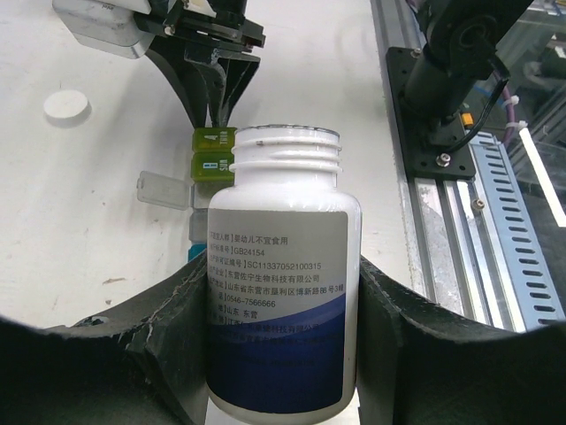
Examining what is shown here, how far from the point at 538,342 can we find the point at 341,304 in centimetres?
6.3

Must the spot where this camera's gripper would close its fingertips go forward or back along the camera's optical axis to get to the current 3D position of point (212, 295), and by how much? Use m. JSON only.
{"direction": "back", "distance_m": 0.045}

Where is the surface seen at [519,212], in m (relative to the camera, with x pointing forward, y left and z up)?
(0.332, -0.229, 0.004)

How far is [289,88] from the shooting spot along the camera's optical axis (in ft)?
1.268

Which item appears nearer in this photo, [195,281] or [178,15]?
[195,281]

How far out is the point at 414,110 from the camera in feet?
1.201

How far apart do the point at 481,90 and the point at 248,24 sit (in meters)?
0.305

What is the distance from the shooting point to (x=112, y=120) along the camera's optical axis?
1.103 ft

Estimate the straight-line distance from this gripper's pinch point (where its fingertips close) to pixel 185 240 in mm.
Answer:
153

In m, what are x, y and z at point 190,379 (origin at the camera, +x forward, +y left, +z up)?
(0.099, 0.027, -0.047)

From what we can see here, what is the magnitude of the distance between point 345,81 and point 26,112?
1.090 ft

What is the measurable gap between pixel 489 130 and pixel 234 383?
0.409m

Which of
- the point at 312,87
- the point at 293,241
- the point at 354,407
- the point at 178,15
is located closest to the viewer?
the point at 293,241

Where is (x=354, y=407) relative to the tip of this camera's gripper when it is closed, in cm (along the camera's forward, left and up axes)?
(8.2, -4.8, -11.1)

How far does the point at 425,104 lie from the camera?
0.351 metres

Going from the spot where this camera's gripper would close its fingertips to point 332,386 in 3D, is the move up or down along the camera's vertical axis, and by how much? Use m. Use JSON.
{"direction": "down", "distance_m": 0.029}

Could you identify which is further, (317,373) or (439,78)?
(439,78)

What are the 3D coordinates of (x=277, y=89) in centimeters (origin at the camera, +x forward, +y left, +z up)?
(38.3, 0.7, 13.9)

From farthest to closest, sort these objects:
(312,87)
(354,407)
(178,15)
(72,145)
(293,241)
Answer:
(312,87) → (72,145) → (354,407) → (178,15) → (293,241)

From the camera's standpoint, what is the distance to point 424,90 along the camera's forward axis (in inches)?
13.45

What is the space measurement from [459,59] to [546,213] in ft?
0.576

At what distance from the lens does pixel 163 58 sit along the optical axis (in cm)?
25.0

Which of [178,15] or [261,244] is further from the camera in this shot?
[178,15]

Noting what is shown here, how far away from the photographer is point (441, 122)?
0.362 metres

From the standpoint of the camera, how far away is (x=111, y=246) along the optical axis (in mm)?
271

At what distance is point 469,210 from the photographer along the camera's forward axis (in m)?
0.328

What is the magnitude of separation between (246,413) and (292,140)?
77mm
